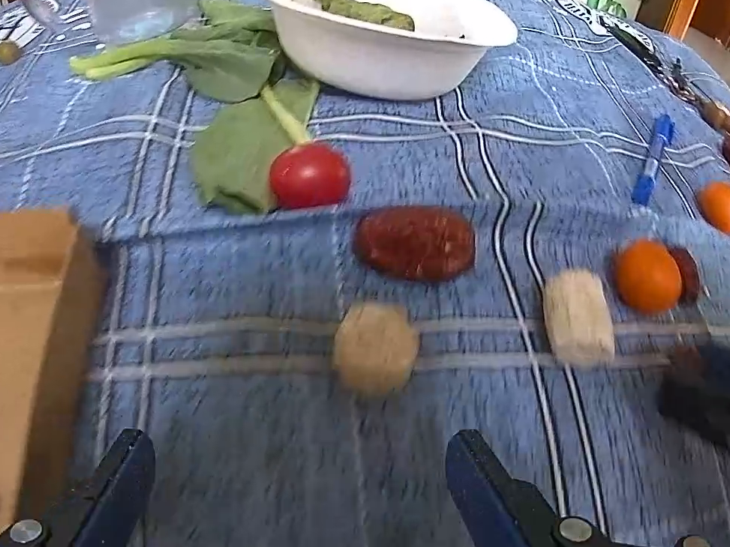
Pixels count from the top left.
**Question:** Does the width of the red date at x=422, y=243 fall short of 40 millimetres?
[A] No
[B] Yes
**Answer:** B

**Question:** Considering only the image's vertical axis, to reach the red date, which way does the white bowl at x=359, y=58 need to move?
[A] up
[B] down
**Answer:** B

